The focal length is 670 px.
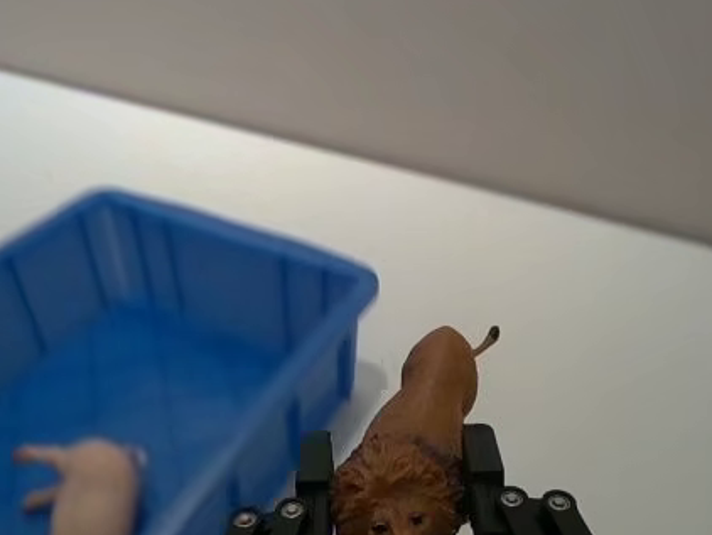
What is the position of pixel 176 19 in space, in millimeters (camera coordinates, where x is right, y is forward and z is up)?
(-156, 587, 216)

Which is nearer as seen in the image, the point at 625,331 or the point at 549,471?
the point at 549,471

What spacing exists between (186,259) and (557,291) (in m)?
0.235

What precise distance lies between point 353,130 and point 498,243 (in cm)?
17.3

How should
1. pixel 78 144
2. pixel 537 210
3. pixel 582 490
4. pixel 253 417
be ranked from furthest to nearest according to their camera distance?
pixel 78 144 → pixel 537 210 → pixel 582 490 → pixel 253 417

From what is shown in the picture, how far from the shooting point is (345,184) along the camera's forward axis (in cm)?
53.9

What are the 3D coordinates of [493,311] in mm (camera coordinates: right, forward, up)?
(86, 414, -28)

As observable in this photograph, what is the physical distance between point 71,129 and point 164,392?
35.0 cm

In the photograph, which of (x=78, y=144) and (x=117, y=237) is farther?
(x=78, y=144)

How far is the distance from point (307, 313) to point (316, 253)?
3.5cm

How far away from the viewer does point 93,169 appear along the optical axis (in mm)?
544

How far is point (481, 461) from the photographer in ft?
0.512

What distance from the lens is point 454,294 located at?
1.403 ft

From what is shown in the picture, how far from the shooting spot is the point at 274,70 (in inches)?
22.50

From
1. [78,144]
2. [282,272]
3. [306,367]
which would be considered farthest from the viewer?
[78,144]

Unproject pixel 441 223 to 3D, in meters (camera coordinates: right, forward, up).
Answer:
(0.064, 0.496, 0.033)

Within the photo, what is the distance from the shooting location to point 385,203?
1.694 ft

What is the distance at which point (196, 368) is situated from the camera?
36.3 cm

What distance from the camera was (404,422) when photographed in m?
0.166

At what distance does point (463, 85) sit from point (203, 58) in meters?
0.239

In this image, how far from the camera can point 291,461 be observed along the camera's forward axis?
305 mm

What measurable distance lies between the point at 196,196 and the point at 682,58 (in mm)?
357

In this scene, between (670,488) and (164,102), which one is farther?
(164,102)
